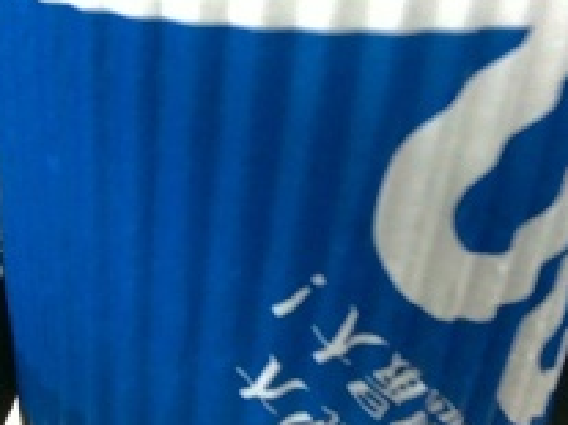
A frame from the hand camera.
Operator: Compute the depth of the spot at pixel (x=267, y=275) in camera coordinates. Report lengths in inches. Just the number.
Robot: 1.9
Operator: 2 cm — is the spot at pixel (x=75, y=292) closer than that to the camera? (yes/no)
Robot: no
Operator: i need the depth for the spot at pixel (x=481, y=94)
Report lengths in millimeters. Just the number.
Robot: 46
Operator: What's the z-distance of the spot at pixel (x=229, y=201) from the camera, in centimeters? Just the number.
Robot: 4.7
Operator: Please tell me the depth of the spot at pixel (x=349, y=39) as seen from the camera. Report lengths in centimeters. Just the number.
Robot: 4.2
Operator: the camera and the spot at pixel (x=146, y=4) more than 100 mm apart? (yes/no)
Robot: no
